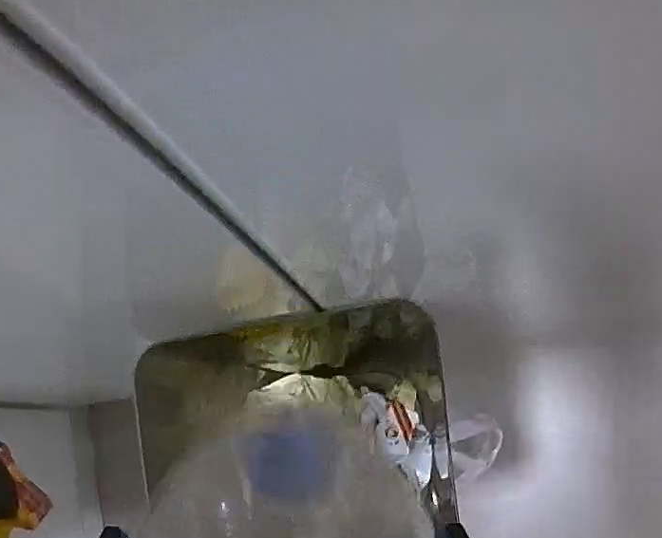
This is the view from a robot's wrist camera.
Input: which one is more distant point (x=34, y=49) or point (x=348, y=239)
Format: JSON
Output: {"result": "point (x=348, y=239)"}
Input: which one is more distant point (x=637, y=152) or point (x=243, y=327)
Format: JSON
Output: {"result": "point (x=243, y=327)"}
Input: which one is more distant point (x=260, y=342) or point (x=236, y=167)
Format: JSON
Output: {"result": "point (x=260, y=342)"}
